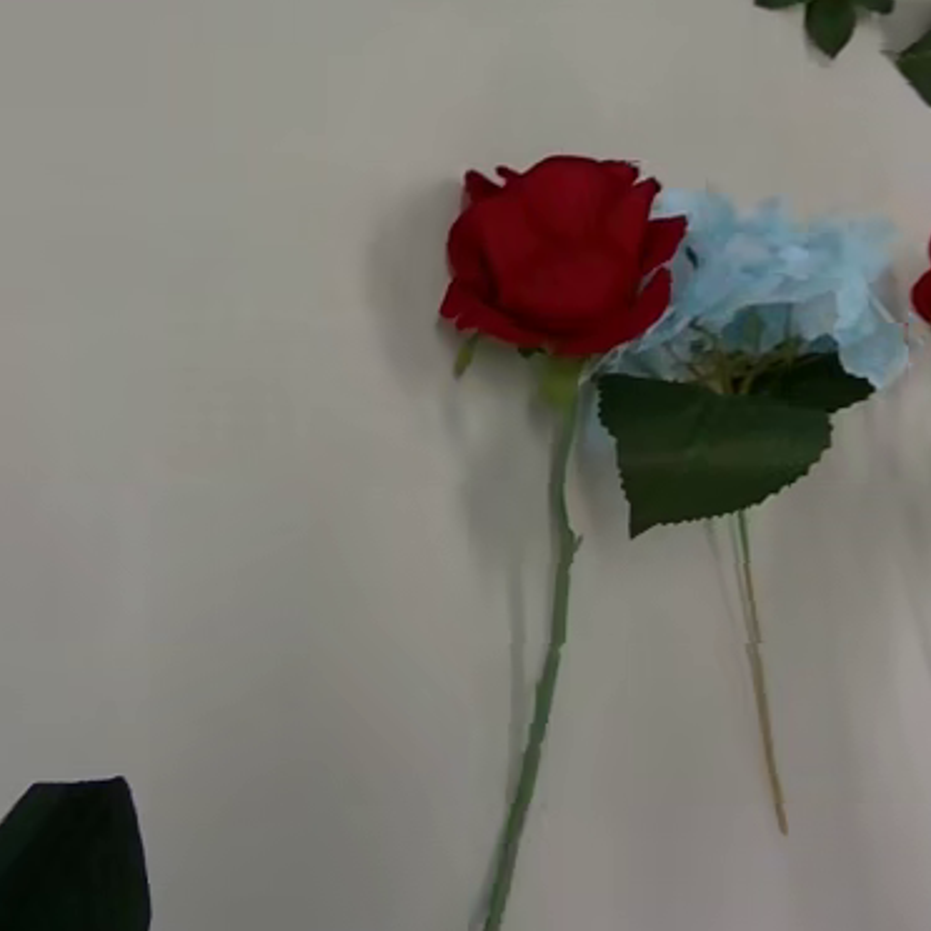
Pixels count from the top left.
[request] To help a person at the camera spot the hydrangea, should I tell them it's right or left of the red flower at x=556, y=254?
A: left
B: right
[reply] B
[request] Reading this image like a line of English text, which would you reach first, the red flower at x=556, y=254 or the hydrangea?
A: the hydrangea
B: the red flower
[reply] B
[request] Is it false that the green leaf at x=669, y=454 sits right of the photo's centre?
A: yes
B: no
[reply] B
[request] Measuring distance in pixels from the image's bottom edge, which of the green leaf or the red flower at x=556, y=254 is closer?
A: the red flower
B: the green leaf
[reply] B
